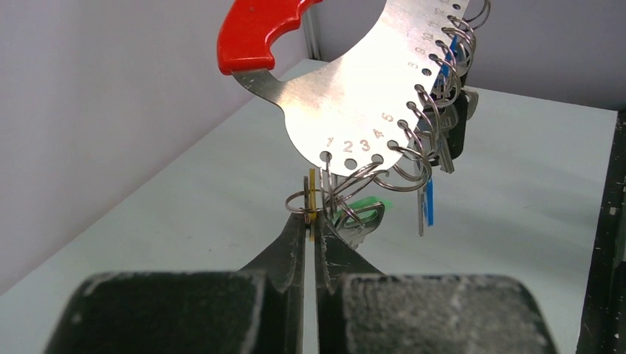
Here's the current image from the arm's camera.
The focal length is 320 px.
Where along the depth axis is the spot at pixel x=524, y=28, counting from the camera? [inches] 23.7 inches
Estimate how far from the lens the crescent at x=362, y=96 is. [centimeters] 13.2 centimeters
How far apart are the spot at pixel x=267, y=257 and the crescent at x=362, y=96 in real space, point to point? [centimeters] 7.7 centimeters
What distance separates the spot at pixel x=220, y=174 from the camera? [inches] 24.1 inches
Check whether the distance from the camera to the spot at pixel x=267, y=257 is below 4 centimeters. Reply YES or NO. NO
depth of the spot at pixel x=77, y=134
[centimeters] 51.6 centimeters
